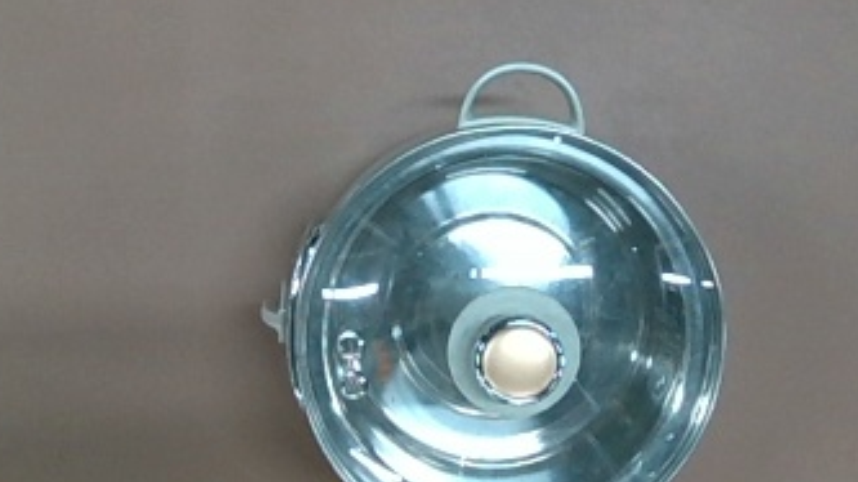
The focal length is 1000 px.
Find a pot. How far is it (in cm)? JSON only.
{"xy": [498, 323], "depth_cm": 51.2}
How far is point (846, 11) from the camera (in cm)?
69.0
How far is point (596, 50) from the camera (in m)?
0.68
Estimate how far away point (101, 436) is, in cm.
67.7
